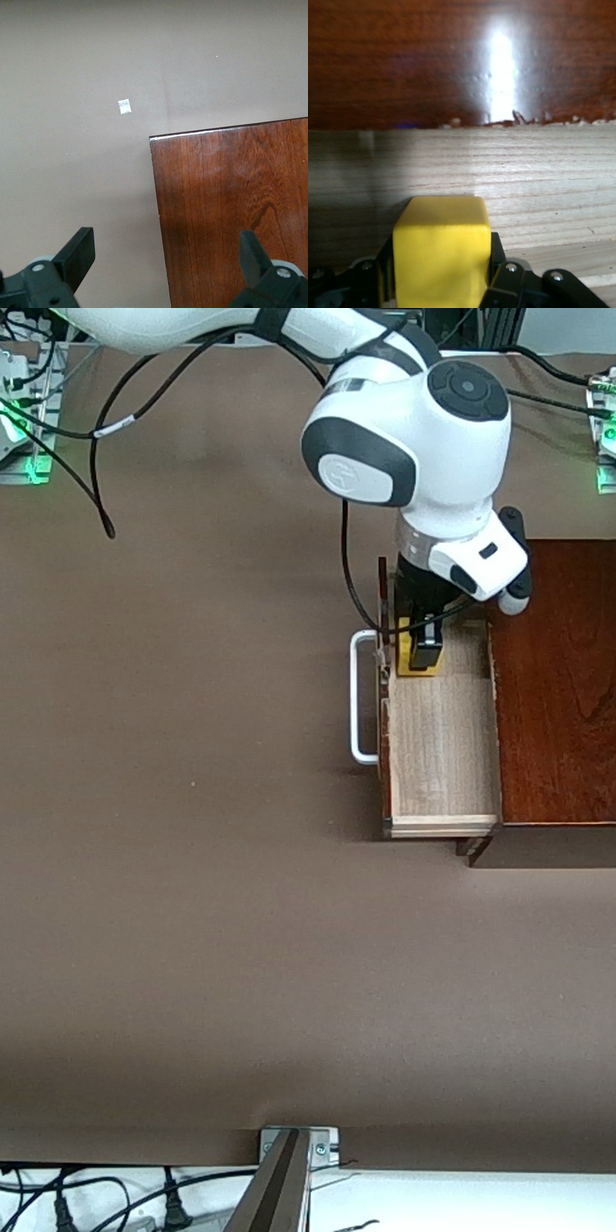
is the point at (292, 121) further away than 20 in from cam
Yes or no? no
Let me know the depth of the point at (162, 140). A rough figure will do. 14 in
Distance from camera to the point at (73, 26) minus distance to the point at (273, 147): what is it? A rough figure will do. 8 in
depth from camera for the table at (56, 128)
A rough figure will do. 22 in
